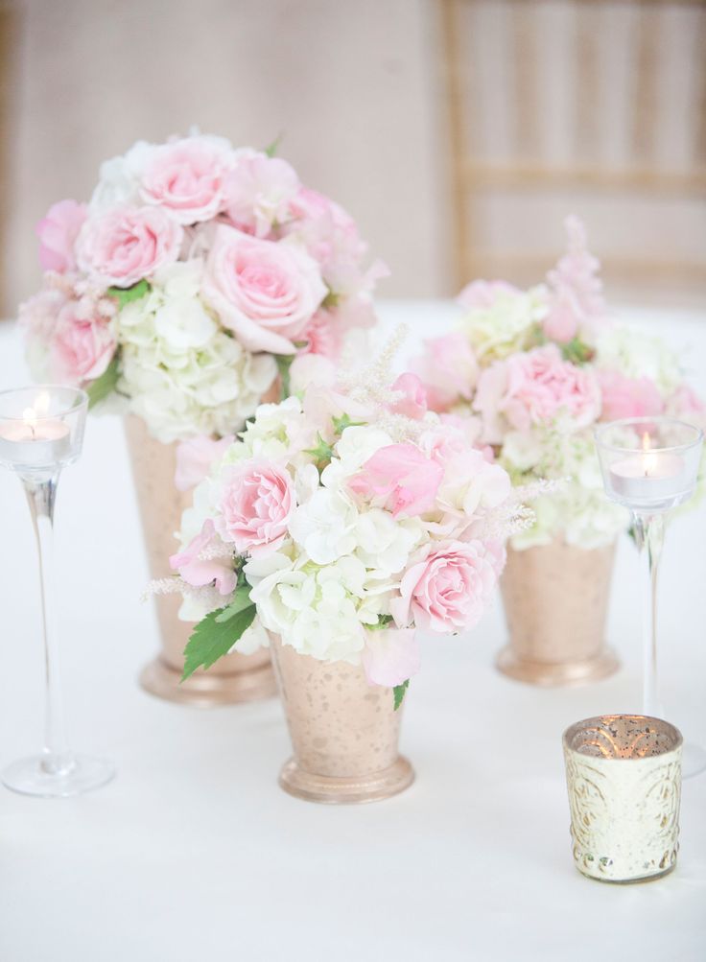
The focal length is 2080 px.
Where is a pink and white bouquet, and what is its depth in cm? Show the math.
Location: (343, 530)
Edge pixels: (155, 591), (505, 475)
Span in pixels = √((505 − 155)² + (591 − 475)²) = 369 px
Physical span ≈ 18.9 cm
Distance = focal length × physical span / span in pixels = 2080 × 18.9 / 369 = 106.5 cm
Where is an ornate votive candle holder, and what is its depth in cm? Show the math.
Location: (623, 795)
Edge pixels: (622, 715), (627, 880)
Span in pixels = √((627 − 622)² + (880 − 715)²) = 165 px
Physical span ≈ 8.2 cm
Distance = focal length × physical span / span in pixels = 2080 × 8.2 / 165 = 103.4 cm
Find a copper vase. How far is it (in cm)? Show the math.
Location: (171, 628)
Edge pixels: (130, 414), (215, 703)
Span in pixels = √((215 − 130)² + (703 − 414)²) = 301 px
Physical span ≈ 18.7 cm
Distance = focal length × physical span / span in pixels = 2080 × 18.7 / 301 = 129.2 cm
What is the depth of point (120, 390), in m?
1.252
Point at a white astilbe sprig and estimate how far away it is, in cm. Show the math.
Location: (513, 512)
Edge pixels: (478, 537), (563, 481)
Span in pixels = √((563 − 478)² + (537 − 481)²) = 102 px
Physical span ≈ 5.3 cm
Distance = focal length × physical span / span in pixels = 2080 × 5.3 / 102 = 108.1 cm
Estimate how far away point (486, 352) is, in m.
1.287
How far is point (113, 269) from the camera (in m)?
1.220
